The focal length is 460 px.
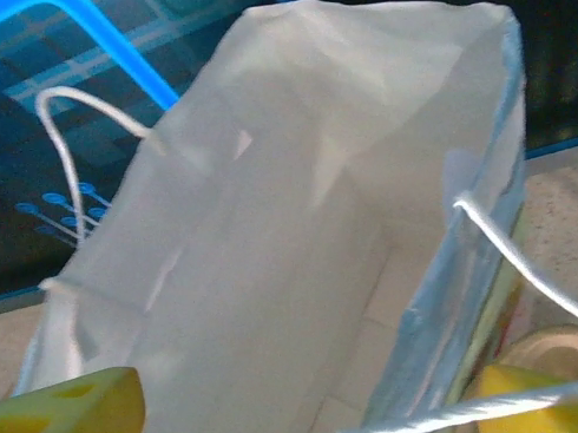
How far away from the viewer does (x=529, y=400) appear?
0.237ft

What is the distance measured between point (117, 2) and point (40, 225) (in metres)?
0.296

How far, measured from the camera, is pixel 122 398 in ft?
0.279

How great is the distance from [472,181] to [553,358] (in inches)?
7.51

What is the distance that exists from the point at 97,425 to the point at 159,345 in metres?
0.150

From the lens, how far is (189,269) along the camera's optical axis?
0.728 ft

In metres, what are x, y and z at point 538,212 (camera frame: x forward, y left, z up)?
(0.370, -0.204, 0.003)

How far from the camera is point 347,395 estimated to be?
371 millimetres

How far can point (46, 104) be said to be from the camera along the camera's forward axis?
1.118ft

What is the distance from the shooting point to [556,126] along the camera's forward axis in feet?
1.253

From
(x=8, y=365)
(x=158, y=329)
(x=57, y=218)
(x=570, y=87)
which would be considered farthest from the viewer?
(x=8, y=365)

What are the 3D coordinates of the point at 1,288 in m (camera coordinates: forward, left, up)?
(0.616, 0.380, -0.095)

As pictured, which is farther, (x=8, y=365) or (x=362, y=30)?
(x=8, y=365)

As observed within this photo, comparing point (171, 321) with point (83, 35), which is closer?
point (171, 321)

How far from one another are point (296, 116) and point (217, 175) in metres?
0.056

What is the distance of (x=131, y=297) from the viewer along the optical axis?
0.638 feet

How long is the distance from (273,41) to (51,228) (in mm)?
389

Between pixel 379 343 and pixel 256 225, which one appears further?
pixel 379 343

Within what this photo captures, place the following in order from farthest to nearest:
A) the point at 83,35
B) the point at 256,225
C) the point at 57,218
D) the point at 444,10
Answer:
the point at 57,218 > the point at 83,35 > the point at 256,225 > the point at 444,10

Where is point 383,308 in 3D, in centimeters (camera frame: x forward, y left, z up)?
(38.9, -8.1, -7.8)

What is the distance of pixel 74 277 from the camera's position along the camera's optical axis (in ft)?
0.564

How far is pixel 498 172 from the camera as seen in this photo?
141 mm

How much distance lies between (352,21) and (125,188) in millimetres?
108
